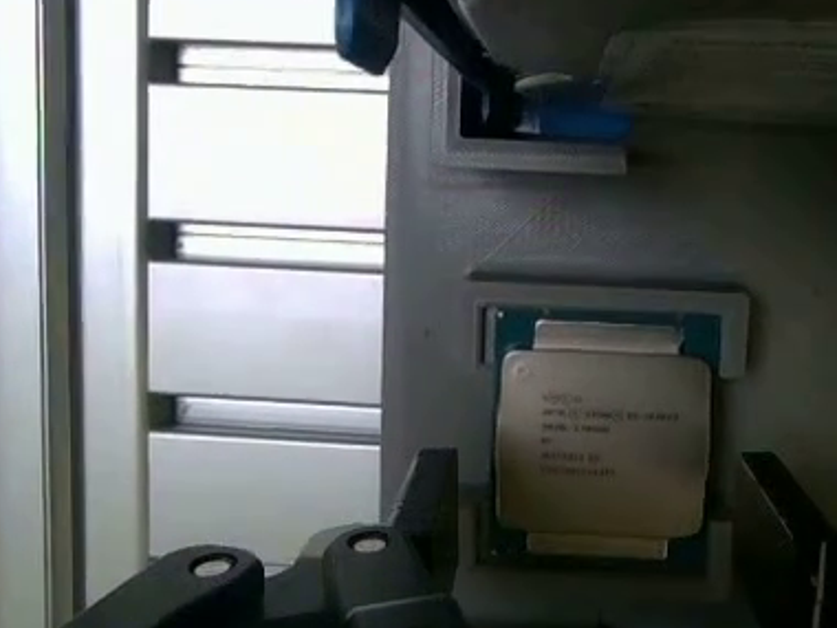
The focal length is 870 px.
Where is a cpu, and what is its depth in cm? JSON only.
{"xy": [602, 439], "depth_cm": 17.0}
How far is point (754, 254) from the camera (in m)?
0.18
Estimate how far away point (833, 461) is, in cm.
18.5
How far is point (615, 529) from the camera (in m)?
0.17
